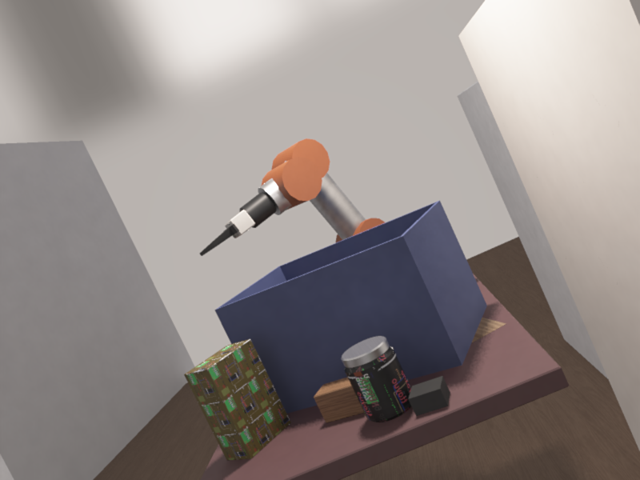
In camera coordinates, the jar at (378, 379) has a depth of 0.889 metres.
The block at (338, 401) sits 0.982 metres from the camera.
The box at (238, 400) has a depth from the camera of 1.010 metres.
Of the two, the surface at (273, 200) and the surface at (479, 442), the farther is the surface at (479, 442).
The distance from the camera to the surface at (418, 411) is 0.873 metres.
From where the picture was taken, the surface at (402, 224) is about 1.224 metres away.
